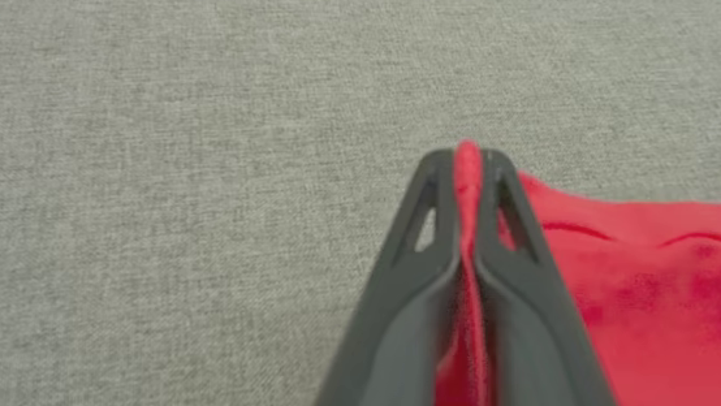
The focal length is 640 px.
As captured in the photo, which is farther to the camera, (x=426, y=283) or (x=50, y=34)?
(x=50, y=34)

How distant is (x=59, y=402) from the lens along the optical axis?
14.6cm

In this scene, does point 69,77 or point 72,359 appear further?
point 69,77

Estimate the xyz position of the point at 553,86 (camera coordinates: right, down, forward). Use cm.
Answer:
(6.9, -4.1, 21.5)

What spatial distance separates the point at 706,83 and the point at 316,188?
6.11 inches

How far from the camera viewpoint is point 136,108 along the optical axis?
0.194 metres

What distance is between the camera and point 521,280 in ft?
0.255

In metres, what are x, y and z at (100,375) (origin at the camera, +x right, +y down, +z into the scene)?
(-0.056, 0.037, 0.149)

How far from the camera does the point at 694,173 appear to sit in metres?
0.194

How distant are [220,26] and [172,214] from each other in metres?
0.079

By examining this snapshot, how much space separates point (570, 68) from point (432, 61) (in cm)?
5.2

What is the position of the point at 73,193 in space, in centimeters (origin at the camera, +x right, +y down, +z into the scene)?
(-7.4, -0.3, 17.6)

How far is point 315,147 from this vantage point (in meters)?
0.190

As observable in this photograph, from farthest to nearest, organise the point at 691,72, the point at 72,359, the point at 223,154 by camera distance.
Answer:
the point at 691,72
the point at 223,154
the point at 72,359

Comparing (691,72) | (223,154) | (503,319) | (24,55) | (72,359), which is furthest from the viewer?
(691,72)

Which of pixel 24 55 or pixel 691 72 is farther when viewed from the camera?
pixel 691 72

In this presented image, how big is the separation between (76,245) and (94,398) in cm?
4.0

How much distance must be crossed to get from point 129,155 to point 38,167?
0.074 feet

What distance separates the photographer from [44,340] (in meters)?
0.153

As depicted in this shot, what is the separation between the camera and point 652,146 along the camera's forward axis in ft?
0.657

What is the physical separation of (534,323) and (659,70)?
19.0 cm

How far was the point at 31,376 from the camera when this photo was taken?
5.85 inches

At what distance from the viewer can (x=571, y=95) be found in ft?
0.697
